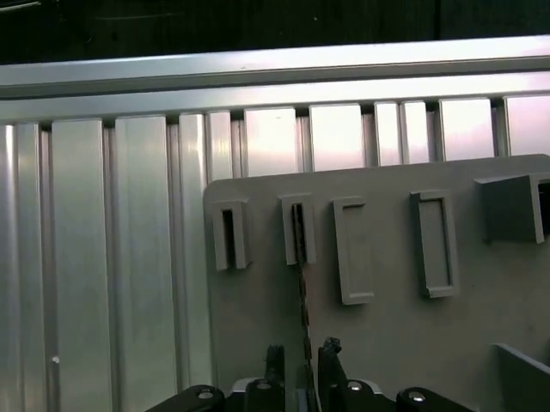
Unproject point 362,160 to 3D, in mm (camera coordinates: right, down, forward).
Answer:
(53, -30, 204)

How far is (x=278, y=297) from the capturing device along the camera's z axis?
19.7cm

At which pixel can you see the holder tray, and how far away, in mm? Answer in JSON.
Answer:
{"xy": [387, 344], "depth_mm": 196}

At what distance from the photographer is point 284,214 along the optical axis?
17.5 cm

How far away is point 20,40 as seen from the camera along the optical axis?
1.03 metres

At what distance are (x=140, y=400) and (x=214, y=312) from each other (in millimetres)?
71

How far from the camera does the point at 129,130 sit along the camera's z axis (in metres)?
0.20

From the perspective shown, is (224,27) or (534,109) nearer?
(534,109)

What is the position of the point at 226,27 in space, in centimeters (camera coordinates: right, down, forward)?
(-14.4, -55.5, 102.6)

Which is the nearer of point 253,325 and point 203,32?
point 253,325

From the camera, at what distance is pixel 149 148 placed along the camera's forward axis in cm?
20.5

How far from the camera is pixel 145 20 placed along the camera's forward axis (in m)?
1.03

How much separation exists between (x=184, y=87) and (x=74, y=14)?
1.13 meters

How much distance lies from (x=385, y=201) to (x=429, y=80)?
3.16 inches

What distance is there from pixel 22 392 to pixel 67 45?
1.14 metres

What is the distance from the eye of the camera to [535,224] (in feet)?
0.52

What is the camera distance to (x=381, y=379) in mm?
196

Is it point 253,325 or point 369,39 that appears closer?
point 253,325
